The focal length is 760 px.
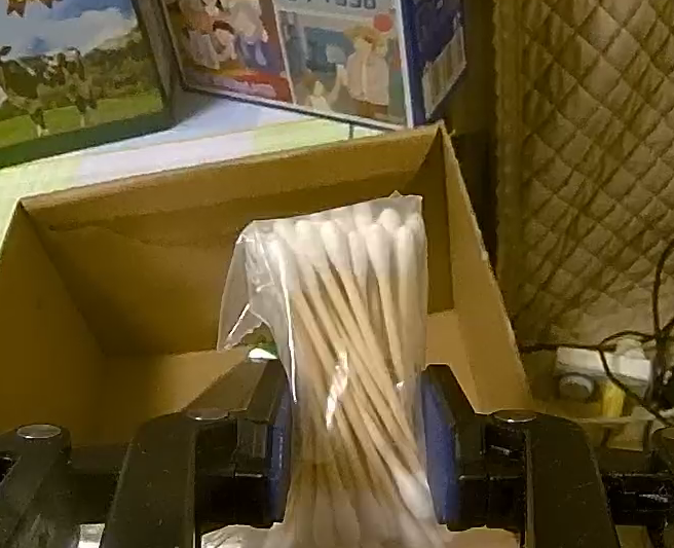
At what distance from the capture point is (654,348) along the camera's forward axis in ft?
2.40

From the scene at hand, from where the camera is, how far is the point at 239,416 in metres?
0.10

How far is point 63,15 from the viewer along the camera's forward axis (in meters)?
0.50

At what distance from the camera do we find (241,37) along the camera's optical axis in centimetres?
54.9

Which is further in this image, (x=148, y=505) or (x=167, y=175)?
(x=167, y=175)

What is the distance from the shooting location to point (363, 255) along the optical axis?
0.14 meters

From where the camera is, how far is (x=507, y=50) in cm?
58.8

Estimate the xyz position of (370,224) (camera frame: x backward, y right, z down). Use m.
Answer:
(-0.148, 0.006, -0.009)

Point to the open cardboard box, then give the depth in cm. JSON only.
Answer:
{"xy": [467, 228], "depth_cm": 31.6}

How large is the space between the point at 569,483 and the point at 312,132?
19.57 inches

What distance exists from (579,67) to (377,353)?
52.8 centimetres

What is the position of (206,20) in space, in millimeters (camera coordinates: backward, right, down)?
(-552, -100, -189)

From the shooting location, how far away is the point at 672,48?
0.59 m

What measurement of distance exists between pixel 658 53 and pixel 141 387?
489 mm

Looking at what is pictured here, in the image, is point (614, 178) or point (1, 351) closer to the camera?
point (1, 351)

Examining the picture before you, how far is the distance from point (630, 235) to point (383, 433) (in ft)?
2.13

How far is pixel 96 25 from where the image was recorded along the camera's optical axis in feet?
1.68

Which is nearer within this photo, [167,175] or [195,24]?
[167,175]
